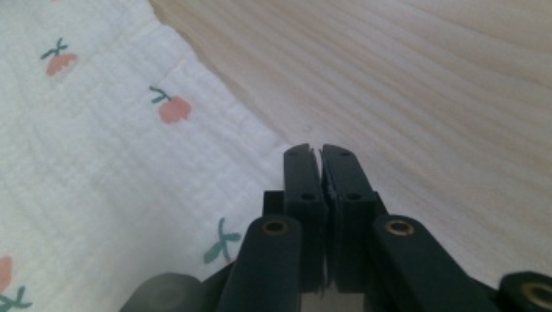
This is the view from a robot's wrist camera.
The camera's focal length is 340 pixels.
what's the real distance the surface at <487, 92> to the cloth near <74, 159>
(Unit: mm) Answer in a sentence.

The actual distance between the surface at <487, 92> and the cloth near <74, 159> is close to 165 mm.

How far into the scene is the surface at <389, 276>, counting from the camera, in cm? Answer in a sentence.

Seen from the camera, the surface at <389, 276> lies at a depth of 6.0 cm.

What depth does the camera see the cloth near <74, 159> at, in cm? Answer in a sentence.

The cloth near <74, 159> lies at roughly 14.7 cm from the camera.

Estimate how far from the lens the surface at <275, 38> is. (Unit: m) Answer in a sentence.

From the viewpoint of this photo, the surface at <275, 38> is 0.153 m away.

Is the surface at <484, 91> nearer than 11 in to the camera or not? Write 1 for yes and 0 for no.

1

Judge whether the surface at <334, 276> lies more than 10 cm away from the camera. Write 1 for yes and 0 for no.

0

